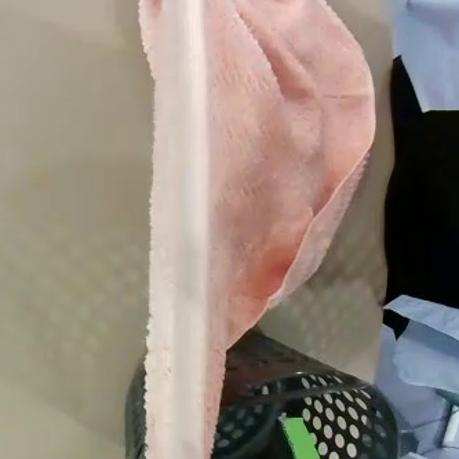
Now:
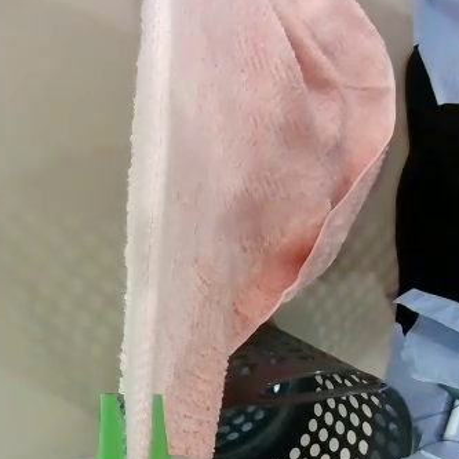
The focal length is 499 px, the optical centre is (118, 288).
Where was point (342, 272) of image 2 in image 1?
[327, 278]
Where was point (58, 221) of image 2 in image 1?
[46, 234]
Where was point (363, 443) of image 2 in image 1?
[351, 446]
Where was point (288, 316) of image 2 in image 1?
[274, 322]
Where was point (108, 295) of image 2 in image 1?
[96, 306]
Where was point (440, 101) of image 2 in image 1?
[424, 108]
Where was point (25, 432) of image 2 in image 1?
[18, 441]
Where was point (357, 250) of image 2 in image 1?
[342, 256]
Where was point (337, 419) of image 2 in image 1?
[324, 423]
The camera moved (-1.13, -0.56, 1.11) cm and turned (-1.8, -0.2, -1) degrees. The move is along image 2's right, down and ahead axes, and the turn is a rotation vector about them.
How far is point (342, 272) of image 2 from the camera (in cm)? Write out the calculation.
Match in image 1: (327, 278)
Lens distortion: too large to triangulate
Depth by eye ≈ 51.9 cm
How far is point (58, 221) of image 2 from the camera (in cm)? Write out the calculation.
Match in image 1: (46, 234)
Lens distortion: small
With the camera's turn undone = (46, 234) rotated by (1.8, 0.2, 1) degrees = (49, 217)
Shift in x = 49 − 58 = -9 px, too small to triangulate
Depth by eye ≈ 47.4 cm
